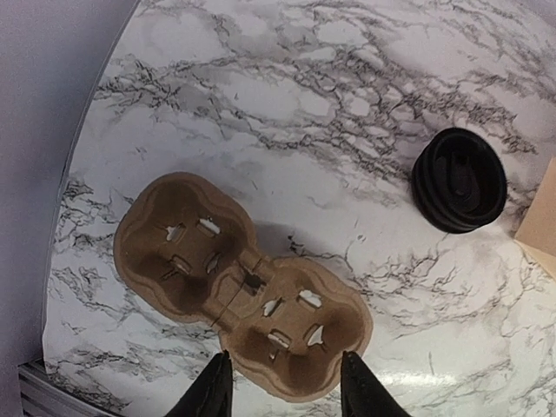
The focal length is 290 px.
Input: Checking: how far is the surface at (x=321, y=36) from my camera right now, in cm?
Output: 28
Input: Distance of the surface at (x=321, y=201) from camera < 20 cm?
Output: no
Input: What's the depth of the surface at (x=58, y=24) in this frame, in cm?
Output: 21
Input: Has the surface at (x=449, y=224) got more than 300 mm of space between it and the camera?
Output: no
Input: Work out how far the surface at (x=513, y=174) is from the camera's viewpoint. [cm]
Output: 27
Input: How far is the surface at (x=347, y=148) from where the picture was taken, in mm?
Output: 267
